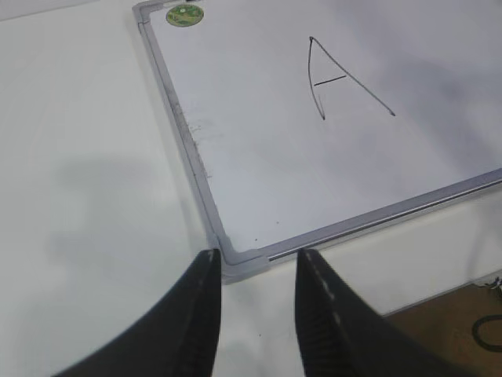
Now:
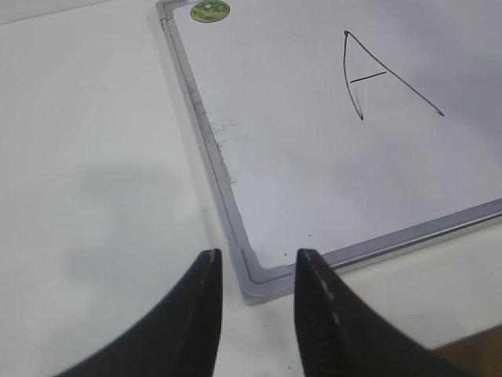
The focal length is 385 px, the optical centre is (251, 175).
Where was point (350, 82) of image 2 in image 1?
[313, 85]
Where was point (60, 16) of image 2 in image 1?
[38, 18]
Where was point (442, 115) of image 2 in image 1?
[394, 115]
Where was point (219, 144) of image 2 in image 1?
[195, 143]
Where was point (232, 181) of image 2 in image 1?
[208, 176]
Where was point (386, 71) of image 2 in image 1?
[346, 75]
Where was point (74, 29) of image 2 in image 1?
[53, 31]
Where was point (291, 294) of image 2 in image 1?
[260, 275]
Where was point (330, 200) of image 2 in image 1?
[296, 191]
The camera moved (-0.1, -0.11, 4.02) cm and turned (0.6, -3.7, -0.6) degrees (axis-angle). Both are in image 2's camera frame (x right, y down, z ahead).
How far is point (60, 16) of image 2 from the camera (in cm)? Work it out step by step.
Match in image 1: (38, 18)
Lens distortion: small
Corrected for the turn = (38, 18) rotated by (-0.6, 3.7, 0.6) degrees = (72, 26)
Disparity in x = 72 − 60 = 12 px
Pixels from centre = 72 − 251 = -179 px
Depth = (focal length × move right − pixels from centre × move ahead) ÷ disparity = (385 × (-0.1) − (-179) × 4.02) ÷ 12 = (-38.5 − (-719.58)) ÷ 12 = 681.08 ÷ 12 = 56.8 cm
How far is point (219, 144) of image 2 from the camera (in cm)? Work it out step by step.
Match in image 1: (195, 143)
Lens distortion: small
Corrected for the turn = (195, 143) rotated by (-0.6, 3.7, 0.6) degrees = (221, 147)
Disparity in y = 147 − 144 = 3 px, too small to triangulate
Estimated depth ≈ 39.7 cm
